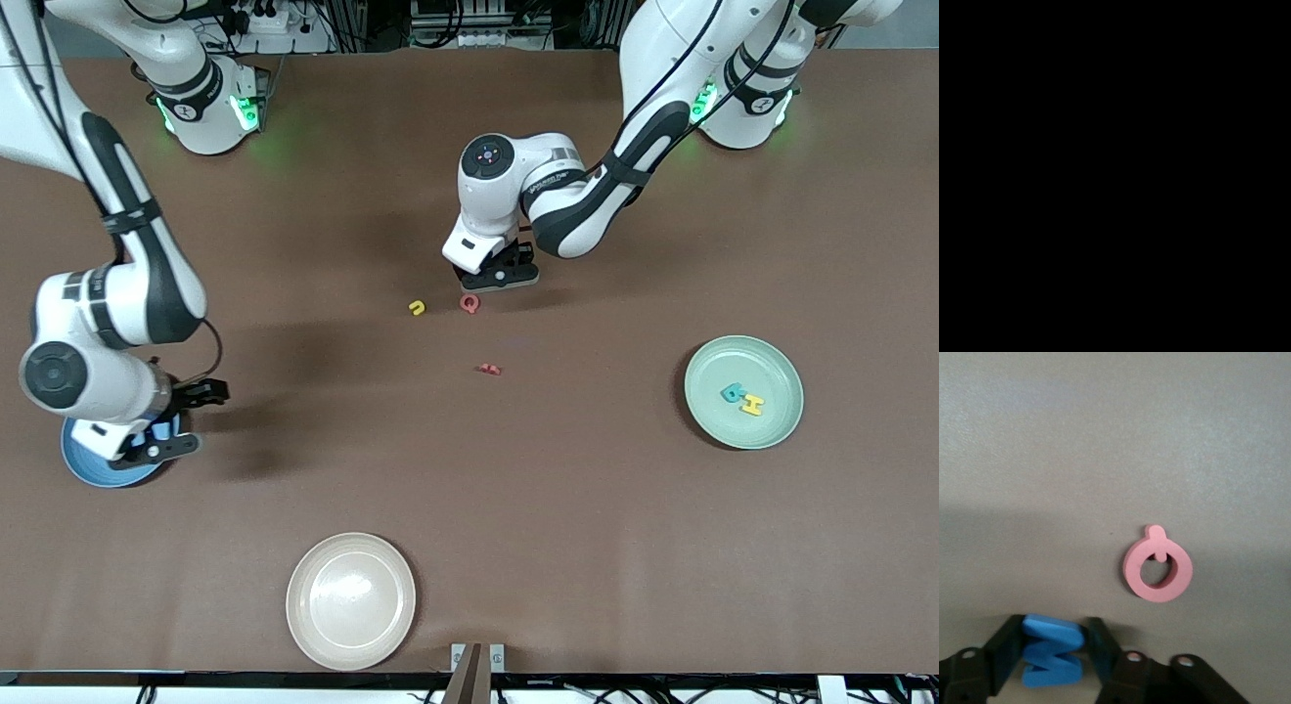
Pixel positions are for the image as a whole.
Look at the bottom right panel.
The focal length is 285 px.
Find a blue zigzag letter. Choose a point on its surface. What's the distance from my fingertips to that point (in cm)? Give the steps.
Where the fingertips would meet: pixel (1056, 638), depth: about 16.4 cm
Blue zigzag letter: pixel (1052, 660), depth: about 14.5 cm
Ahead = object depth - fingertip depth = 14.5 - 16.4 = -1.9 cm
Right of the fingertips: about -0.1 cm
Down from the fingertips: about 0.4 cm
Distance = sqrt(ahead^2 + right^2 + down^2) = sqrt((-1.9)^2 + (-0.1)^2 + 0.4^2) = 1.9 cm
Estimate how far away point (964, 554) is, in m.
0.148
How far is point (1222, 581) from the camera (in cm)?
14.6
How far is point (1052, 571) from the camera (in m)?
0.147
